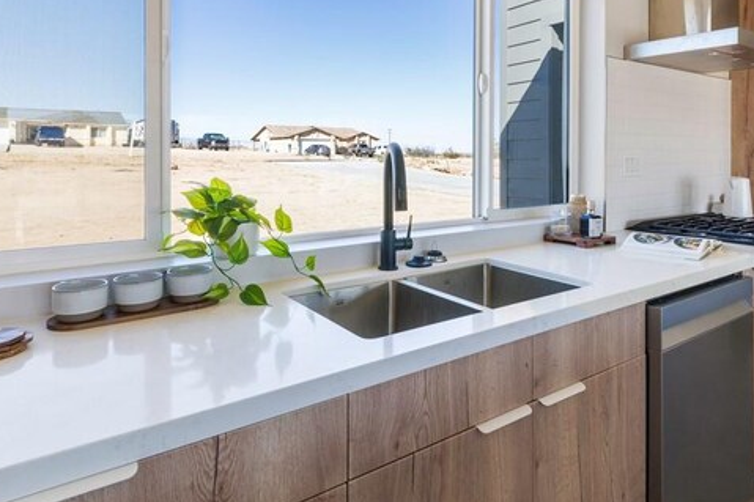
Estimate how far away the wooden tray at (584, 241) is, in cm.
215.1
